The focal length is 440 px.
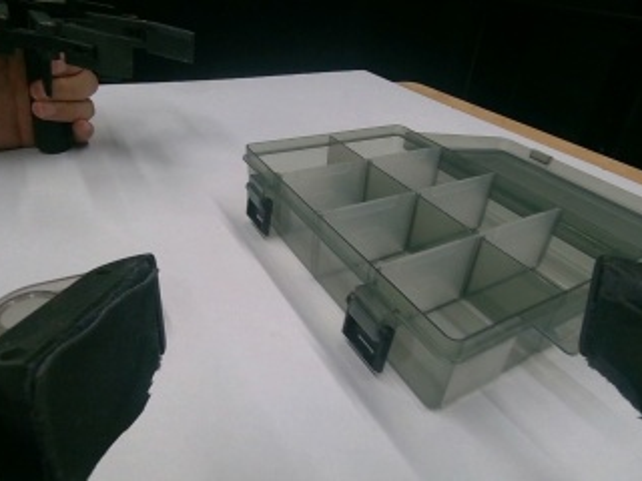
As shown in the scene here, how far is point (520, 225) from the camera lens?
225mm

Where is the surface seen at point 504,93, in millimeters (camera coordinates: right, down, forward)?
(582, -468, 1361)

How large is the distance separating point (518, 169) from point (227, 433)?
0.326 metres

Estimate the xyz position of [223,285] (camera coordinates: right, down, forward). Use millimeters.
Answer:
(-51, 24, 232)

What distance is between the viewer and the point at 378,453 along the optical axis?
158mm

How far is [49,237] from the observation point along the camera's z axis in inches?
10.12

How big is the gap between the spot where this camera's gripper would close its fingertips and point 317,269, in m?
0.121

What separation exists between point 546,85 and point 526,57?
0.103 meters

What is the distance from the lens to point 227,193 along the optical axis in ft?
1.039

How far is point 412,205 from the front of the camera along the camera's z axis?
245 mm

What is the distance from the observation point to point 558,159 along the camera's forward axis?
41.7cm

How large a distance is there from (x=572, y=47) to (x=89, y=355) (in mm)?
1430

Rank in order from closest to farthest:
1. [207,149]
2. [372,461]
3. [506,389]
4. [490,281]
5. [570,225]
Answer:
[372,461], [506,389], [490,281], [570,225], [207,149]

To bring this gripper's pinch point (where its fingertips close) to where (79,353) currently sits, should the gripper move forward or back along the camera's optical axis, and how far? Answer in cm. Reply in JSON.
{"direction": "back", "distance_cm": 5.0}

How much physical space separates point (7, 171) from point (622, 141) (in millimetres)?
1374

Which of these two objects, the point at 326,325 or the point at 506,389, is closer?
the point at 506,389

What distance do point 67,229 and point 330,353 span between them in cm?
18.1

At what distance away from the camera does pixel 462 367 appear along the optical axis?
0.160m

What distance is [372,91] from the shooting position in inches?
22.65

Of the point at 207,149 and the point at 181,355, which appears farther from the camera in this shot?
the point at 207,149

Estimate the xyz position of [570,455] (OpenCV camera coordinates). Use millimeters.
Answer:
(94, 82, 161)

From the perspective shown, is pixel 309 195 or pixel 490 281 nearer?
pixel 490 281

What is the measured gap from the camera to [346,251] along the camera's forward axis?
7.74 inches

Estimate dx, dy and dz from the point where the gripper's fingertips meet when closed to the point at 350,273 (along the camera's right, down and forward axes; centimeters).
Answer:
(0.2, 0.9, 8.8)

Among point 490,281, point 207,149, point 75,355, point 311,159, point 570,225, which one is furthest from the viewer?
point 207,149

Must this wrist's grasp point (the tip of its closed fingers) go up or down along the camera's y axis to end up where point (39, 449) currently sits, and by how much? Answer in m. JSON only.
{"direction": "down", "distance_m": 0.020}

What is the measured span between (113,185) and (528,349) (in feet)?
0.937
